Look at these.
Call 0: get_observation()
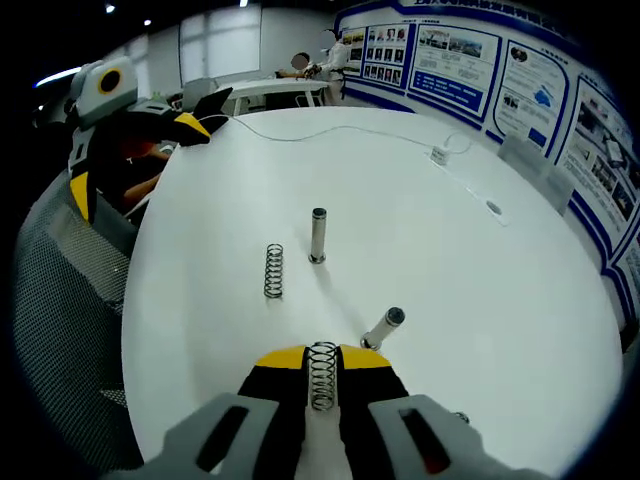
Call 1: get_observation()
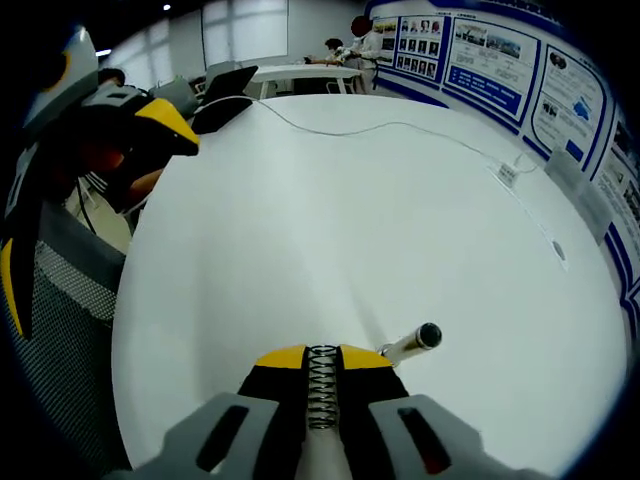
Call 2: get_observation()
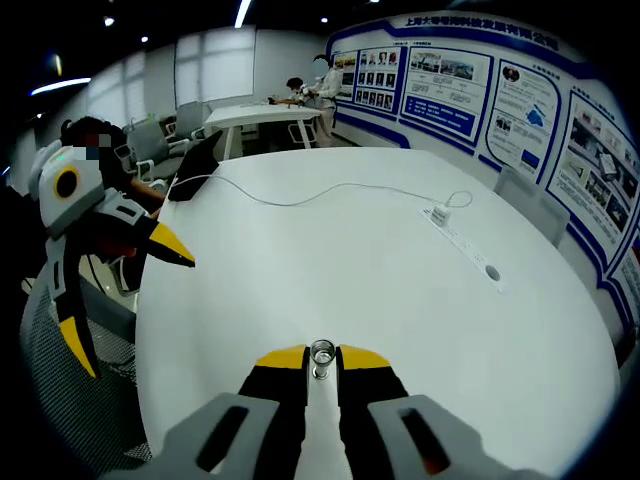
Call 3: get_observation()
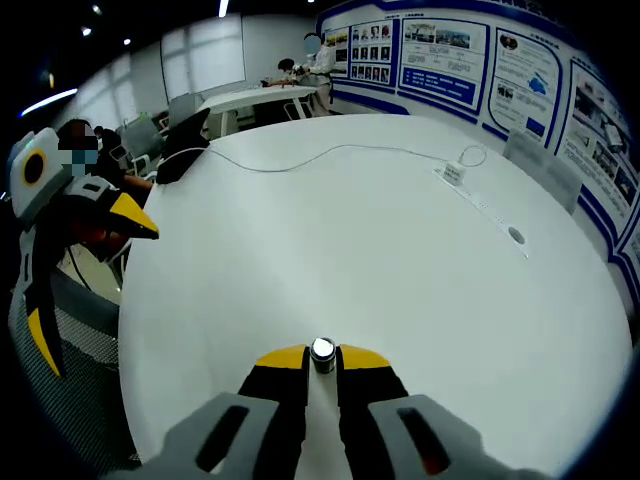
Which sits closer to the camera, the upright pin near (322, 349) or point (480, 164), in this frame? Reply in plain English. It looks like the upright pin near (322, 349) is nearer.
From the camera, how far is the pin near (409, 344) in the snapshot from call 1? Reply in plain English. Approximately 7.9 centimeters.
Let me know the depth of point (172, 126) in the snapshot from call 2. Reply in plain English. It's 245.4 centimeters away.
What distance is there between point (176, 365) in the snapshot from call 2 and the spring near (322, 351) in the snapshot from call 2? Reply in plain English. Around 18.6 centimeters.
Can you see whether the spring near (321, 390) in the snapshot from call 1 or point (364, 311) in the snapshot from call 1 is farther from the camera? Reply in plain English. Point (364, 311) in the snapshot from call 1 is further.
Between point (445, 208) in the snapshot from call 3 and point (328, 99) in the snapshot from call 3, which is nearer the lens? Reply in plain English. Point (445, 208) in the snapshot from call 3 is nearer the lens.
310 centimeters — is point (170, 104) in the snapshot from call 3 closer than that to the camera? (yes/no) Yes.
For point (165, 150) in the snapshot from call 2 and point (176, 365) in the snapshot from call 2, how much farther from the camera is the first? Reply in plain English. My estimate is 138.0 centimeters.
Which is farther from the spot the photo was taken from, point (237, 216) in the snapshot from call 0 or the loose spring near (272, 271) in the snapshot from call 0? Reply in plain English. Farther: point (237, 216) in the snapshot from call 0
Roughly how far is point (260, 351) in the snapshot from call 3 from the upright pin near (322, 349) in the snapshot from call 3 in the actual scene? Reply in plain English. Best guess: 7.9 centimeters.
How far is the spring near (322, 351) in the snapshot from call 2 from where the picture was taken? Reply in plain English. That's 11.8 centimeters.
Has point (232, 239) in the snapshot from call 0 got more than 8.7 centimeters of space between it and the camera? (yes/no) Yes.
